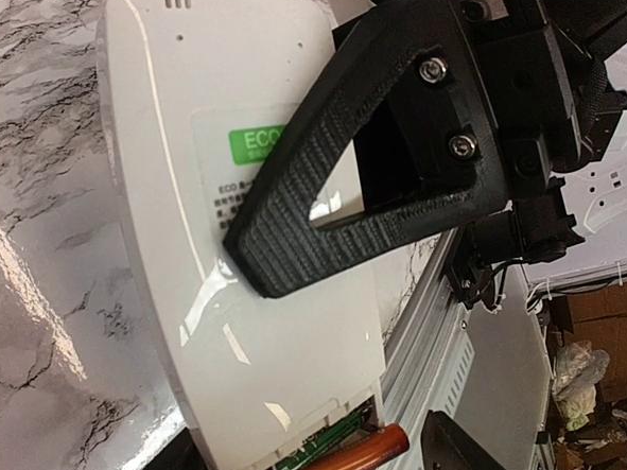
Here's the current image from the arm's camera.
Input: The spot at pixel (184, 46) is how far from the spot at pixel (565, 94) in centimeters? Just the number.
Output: 9.7
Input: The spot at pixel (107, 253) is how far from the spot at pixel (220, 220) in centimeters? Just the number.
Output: 11.9
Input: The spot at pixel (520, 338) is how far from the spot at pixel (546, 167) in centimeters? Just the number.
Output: 56.6
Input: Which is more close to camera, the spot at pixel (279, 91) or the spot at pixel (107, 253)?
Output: spot at pixel (279, 91)
